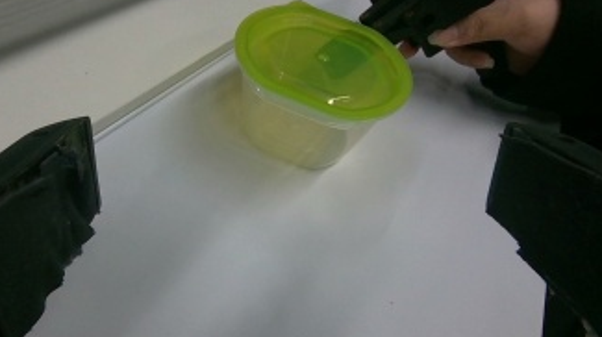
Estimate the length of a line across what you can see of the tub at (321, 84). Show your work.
Real span ≈ 10.0 cm
Edge pixels: (245, 129), (364, 27)
Span in pixels = √((364 - 245)² + (129 - 27)²) = 157 px
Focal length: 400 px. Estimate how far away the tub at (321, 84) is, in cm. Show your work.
Distance = focal length · real span / span in pixels = 400 · 10.0 / 157 = 25.5 cm
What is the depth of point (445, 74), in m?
0.365
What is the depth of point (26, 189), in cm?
6.8
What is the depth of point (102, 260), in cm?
18.3
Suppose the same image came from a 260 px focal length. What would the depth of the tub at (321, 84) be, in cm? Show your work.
Distance = focal length · real span / span in pixels = 260 · 10.0 / 157 = 16.6 cm
